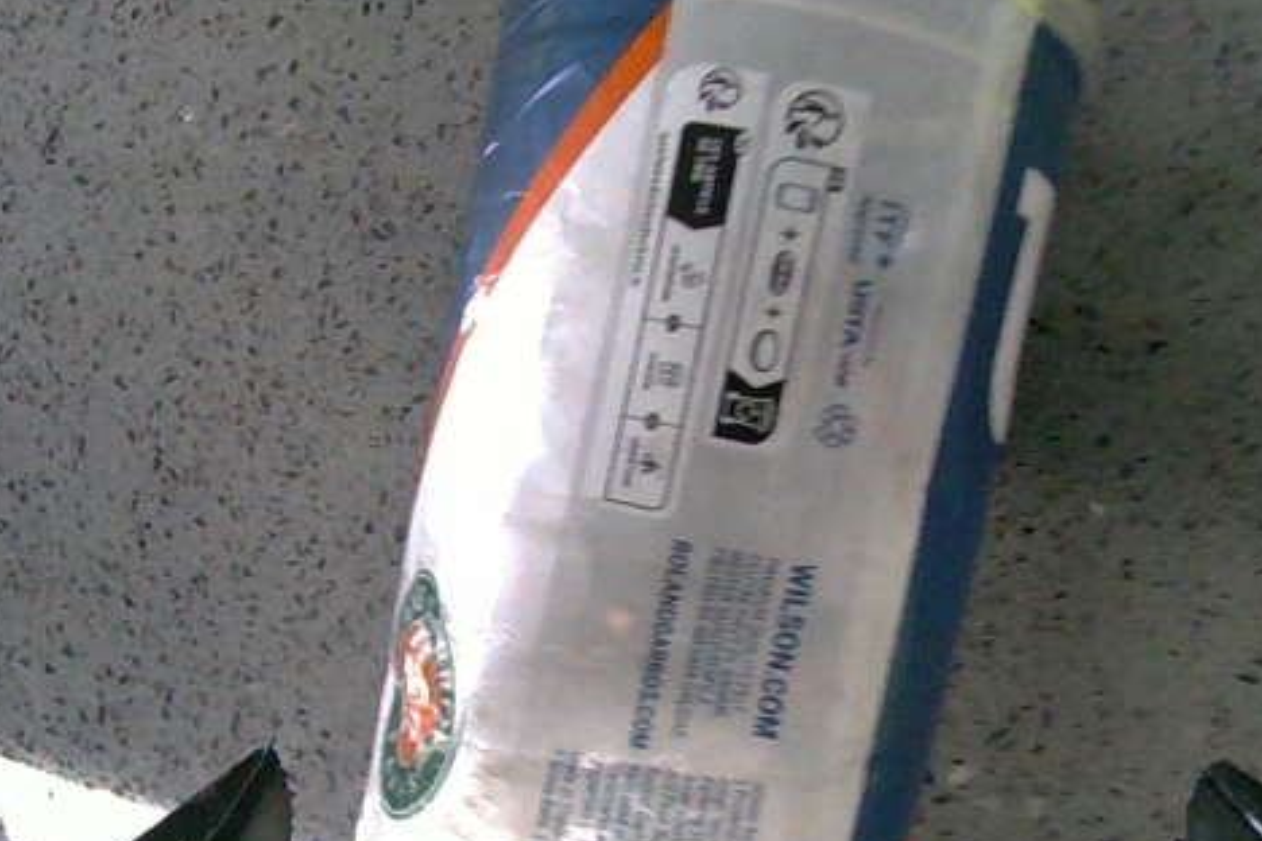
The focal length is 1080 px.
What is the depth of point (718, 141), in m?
0.11
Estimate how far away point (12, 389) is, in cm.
22.5
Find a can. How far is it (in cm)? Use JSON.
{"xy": [780, 103], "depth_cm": 11.0}
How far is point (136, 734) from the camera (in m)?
0.22
